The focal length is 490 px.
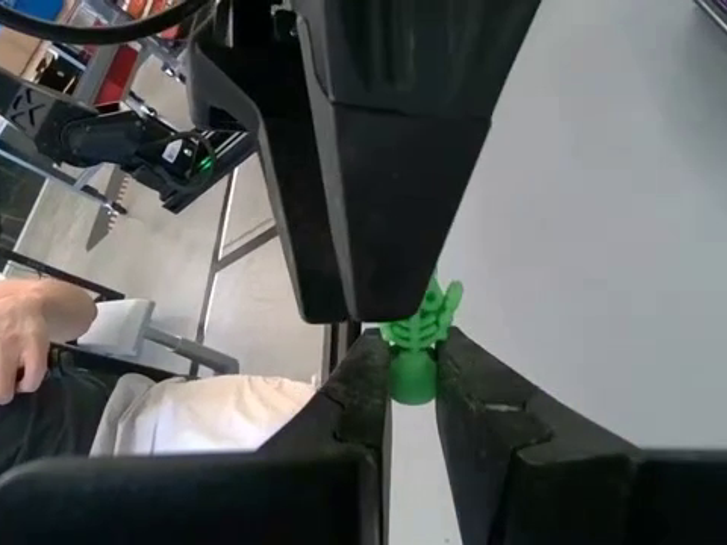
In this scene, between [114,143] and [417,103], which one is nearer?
[417,103]

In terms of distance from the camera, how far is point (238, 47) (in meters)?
0.13

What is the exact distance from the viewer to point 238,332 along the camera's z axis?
6.014 ft

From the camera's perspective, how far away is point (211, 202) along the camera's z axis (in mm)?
2584

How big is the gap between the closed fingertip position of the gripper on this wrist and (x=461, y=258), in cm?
15.0

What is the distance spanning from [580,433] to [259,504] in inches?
1.74

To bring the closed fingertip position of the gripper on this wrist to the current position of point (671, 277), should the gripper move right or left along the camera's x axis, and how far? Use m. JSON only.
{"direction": "right", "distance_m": 0.102}

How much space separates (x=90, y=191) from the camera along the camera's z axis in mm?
3585

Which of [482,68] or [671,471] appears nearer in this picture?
[671,471]

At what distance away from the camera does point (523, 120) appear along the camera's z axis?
26.0 centimetres

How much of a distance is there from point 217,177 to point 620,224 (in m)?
0.40

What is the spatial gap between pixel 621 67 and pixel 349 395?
0.754 ft

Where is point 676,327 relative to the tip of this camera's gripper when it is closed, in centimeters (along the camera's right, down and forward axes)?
(9.8, 0.1, 6.1)

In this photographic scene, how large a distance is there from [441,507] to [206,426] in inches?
21.72

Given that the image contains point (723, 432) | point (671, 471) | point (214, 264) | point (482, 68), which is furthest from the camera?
point (214, 264)

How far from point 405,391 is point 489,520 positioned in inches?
1.23

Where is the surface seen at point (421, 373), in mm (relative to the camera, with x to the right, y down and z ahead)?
(12, 20, 98)

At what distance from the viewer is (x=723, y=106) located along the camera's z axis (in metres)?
0.19

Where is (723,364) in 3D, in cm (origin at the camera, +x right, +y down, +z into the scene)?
(11.6, 2.9, 15.7)

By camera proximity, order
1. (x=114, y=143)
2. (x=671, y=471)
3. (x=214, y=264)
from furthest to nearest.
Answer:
(x=214, y=264)
(x=114, y=143)
(x=671, y=471)

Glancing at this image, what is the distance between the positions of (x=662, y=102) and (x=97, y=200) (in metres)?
4.09

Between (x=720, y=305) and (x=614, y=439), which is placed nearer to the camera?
(x=614, y=439)

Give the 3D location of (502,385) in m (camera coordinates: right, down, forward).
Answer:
(0.021, 0.017, 0.076)

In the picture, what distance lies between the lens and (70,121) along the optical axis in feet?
1.45

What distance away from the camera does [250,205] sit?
2237mm

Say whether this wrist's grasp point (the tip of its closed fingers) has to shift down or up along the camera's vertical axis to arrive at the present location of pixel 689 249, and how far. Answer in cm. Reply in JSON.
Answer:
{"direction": "up", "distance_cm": 2.7}

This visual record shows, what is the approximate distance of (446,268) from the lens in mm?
256
